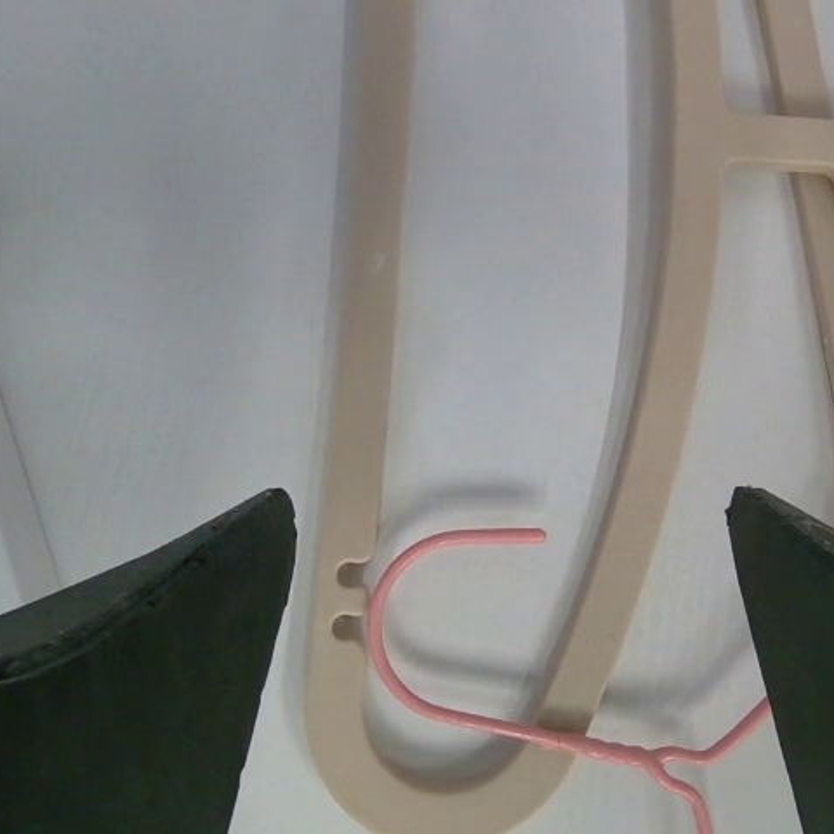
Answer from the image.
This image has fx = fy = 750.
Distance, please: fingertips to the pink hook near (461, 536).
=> I'd put it at 0.078 m.
